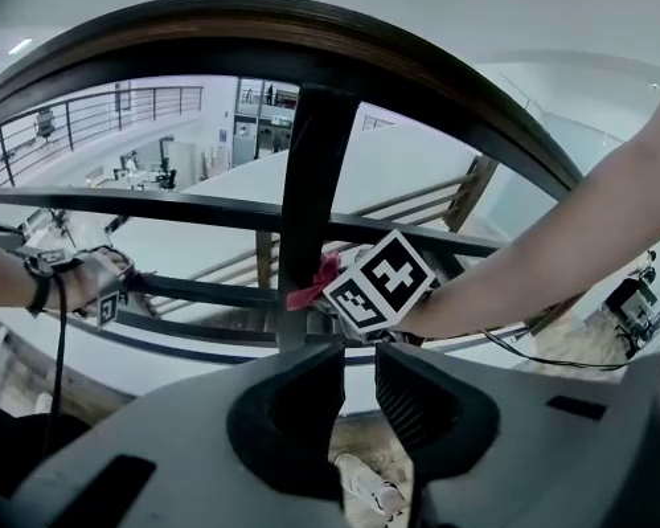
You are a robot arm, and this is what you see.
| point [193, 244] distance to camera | 2.17 m |
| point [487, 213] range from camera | 3.22 m |
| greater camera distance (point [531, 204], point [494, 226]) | point [494, 226] |
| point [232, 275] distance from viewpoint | 2.51 m |
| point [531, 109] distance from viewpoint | 1.76 m |
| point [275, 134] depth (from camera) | 6.81 m |
